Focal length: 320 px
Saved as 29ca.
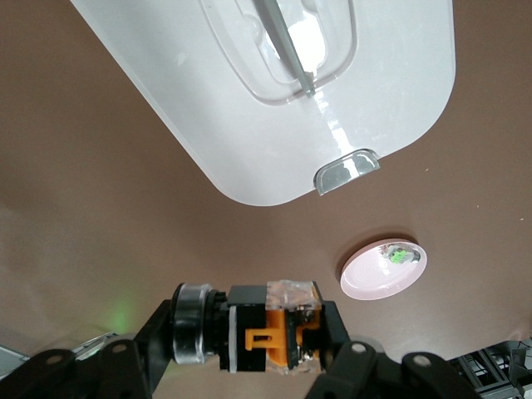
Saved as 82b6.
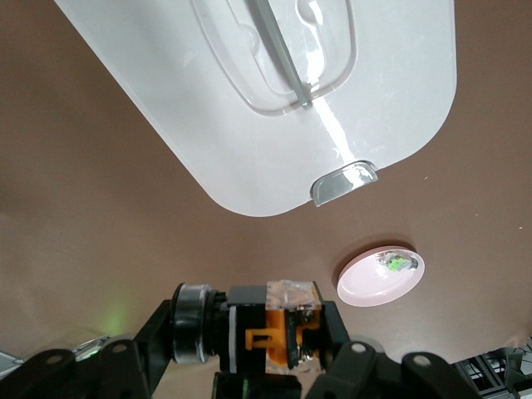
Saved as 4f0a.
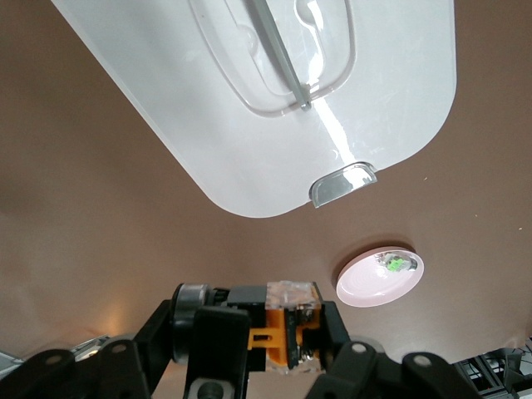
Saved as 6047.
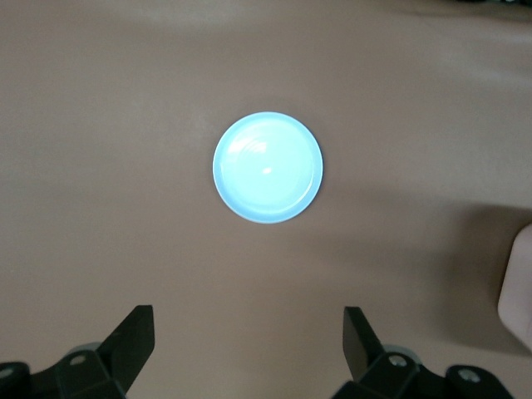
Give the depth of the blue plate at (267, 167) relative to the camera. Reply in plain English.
The camera's distance to the blue plate at (267, 167) comes out to 55.5 cm.
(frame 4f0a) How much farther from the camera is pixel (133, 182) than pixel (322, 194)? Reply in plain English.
Taking pixel (322, 194) as the reference, pixel (133, 182) is farther away by 14.3 cm.
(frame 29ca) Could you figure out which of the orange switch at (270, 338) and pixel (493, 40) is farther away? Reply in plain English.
Seen from the camera, of the orange switch at (270, 338) and pixel (493, 40) the further one is pixel (493, 40).
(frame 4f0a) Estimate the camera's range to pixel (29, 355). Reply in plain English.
The range from the camera to pixel (29, 355) is 68.4 cm.
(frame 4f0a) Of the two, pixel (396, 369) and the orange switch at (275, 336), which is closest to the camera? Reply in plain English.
Looking at pixel (396, 369) and the orange switch at (275, 336), what sits nearer the lens is pixel (396, 369).
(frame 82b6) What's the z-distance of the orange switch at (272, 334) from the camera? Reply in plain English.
Seen from the camera, the orange switch at (272, 334) lies at a depth of 13.1 cm.
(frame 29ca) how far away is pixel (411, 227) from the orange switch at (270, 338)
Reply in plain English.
From the orange switch at (270, 338) to pixel (411, 227) it is 55.4 cm.
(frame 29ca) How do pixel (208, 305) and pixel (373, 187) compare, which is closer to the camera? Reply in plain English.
Of pixel (208, 305) and pixel (373, 187), the shallower in depth is pixel (208, 305).
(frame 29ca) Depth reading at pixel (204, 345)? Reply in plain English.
Pixel (204, 345) sits 13.2 cm from the camera.
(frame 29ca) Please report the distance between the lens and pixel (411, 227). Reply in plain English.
The camera is separated from pixel (411, 227) by 61.5 cm.
